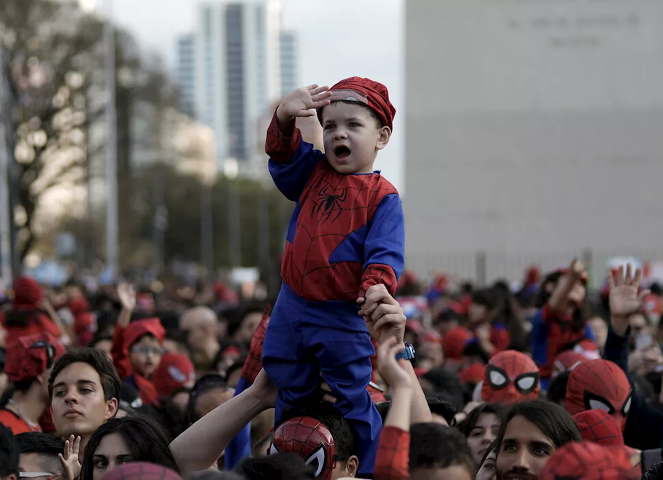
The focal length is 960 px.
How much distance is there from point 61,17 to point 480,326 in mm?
29923

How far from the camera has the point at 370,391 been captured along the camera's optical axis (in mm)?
4711

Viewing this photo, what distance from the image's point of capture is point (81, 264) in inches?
2050

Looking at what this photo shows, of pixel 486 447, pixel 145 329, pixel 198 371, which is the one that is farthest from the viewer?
pixel 198 371

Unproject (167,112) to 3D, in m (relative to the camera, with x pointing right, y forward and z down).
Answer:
(-7.97, 46.88, -6.18)

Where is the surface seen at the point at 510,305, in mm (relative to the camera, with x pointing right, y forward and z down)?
(2186, 11742, 798)

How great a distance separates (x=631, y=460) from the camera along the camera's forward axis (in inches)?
161

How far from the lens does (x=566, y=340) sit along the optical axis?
731 cm

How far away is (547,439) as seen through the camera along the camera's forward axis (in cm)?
363

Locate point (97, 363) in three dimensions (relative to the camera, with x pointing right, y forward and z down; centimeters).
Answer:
(-119, 491, 63)

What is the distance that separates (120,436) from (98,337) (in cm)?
461

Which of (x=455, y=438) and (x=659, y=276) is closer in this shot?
(x=455, y=438)

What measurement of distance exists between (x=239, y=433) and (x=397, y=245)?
4.65ft

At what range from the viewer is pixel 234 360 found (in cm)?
717

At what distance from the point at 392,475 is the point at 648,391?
3989mm

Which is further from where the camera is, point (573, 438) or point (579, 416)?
point (579, 416)

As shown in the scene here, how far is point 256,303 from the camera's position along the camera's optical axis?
11.7 meters

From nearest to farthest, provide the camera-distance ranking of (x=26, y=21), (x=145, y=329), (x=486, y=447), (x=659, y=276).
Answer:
(x=486, y=447) < (x=145, y=329) < (x=659, y=276) < (x=26, y=21)

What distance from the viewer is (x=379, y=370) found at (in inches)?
125

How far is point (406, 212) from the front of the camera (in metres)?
27.2

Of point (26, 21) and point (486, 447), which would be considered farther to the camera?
point (26, 21)

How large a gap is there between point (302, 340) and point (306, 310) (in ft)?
0.40

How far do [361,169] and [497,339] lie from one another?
645 centimetres
